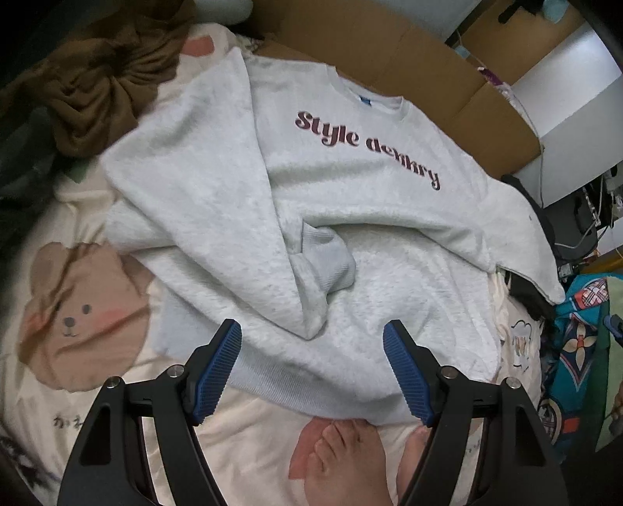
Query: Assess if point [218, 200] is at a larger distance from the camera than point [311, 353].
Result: yes
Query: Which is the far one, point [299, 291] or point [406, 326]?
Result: point [406, 326]
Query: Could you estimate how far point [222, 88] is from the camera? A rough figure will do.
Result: 261 millimetres
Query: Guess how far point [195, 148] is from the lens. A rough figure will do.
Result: 228 millimetres
